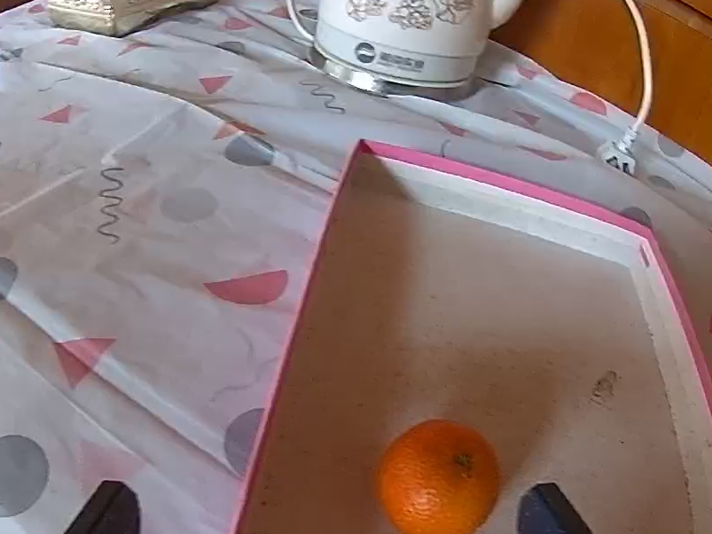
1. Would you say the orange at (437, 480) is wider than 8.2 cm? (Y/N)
N
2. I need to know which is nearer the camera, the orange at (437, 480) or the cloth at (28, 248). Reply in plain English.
Measured from the camera, the closer of the orange at (437, 480) and the cloth at (28, 248) is the orange.
